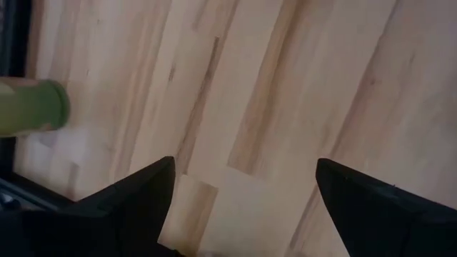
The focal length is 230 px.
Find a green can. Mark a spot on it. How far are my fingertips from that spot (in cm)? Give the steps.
Where the fingertips would meet: at (251, 171), depth ≈ 11.0 cm
Green can: at (32, 107), depth ≈ 25.4 cm
Ahead = object depth − fingertip depth = 25.4 − 11.0 = 14.4 cm
Right of the fingertips ≈ -22.9 cm
Down from the fingertips ≈ -4.5 cm
Straight-line distance = √(ahead² + right² + down²) = √(14.4² + (-22.9)² + (-4.5)²) = 27.4 cm
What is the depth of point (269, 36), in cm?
22.8
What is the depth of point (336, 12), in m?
0.212
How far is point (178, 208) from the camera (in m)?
0.282
